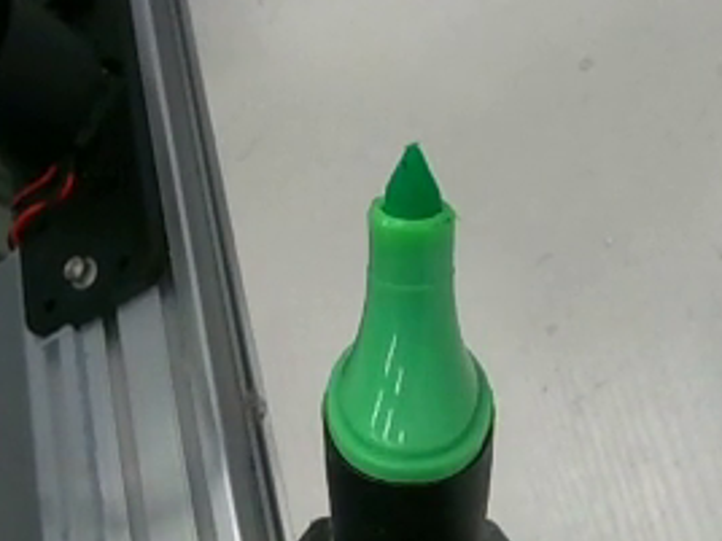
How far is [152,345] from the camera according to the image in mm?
408

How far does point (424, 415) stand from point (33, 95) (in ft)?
1.199

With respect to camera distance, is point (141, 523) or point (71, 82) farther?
point (71, 82)

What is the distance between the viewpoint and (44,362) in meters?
0.439

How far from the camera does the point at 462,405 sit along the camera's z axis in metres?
0.095

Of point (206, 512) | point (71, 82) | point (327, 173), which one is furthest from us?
point (71, 82)

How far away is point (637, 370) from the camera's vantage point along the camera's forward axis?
1.000ft

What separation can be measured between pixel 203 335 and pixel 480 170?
11.8cm

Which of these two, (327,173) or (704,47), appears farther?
(327,173)

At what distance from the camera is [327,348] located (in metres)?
0.369

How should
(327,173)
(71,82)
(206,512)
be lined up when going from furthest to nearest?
(71,82) > (327,173) > (206,512)

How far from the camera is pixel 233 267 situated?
1.335 ft

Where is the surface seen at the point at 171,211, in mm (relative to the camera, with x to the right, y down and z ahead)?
(-74, -22, 427)

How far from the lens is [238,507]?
357 mm

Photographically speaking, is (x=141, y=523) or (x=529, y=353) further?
(x=141, y=523)

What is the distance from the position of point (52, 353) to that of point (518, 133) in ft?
0.694

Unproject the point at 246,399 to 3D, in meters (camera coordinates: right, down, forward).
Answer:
(-0.041, 0.047, 0.380)

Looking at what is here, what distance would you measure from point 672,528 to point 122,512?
0.203 metres

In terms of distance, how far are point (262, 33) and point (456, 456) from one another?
0.370m

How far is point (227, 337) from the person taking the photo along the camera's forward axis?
395mm

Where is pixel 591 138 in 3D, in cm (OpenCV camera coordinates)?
(7.4, -4.2, 34.1)

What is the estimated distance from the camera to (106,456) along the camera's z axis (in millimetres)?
400
